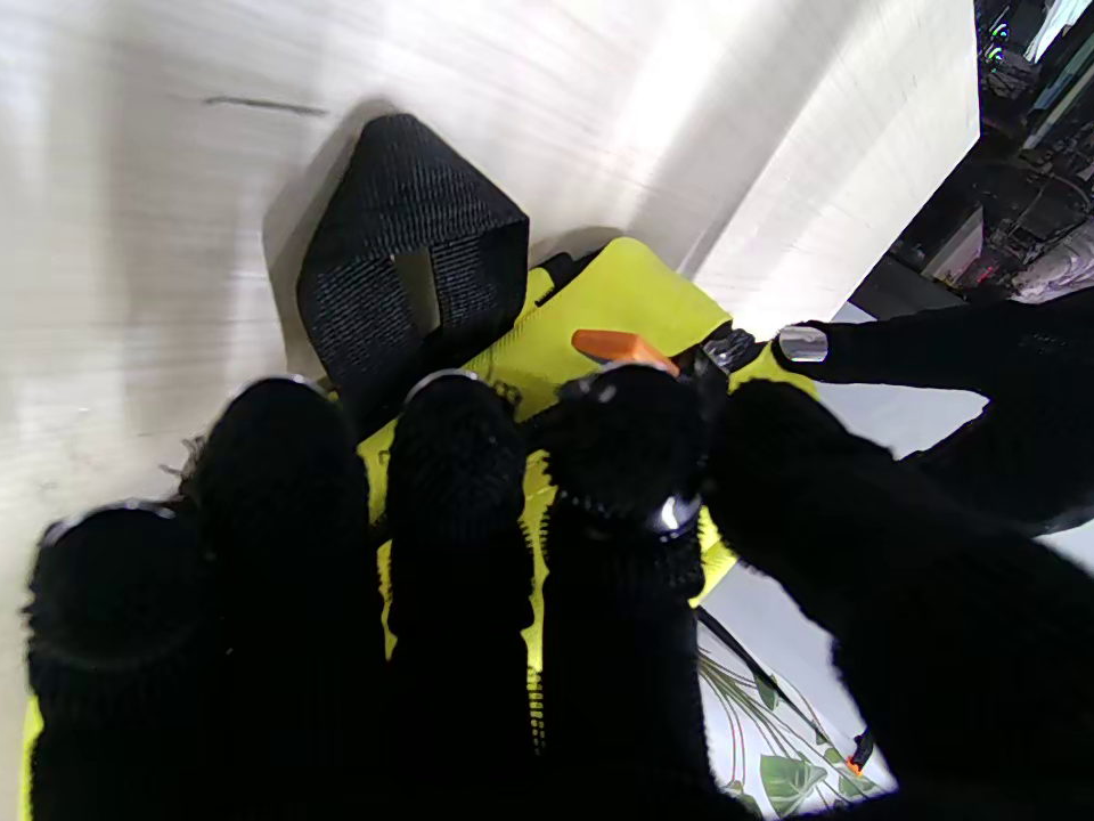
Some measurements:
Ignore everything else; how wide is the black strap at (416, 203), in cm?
4.9
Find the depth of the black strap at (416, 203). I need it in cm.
12.0
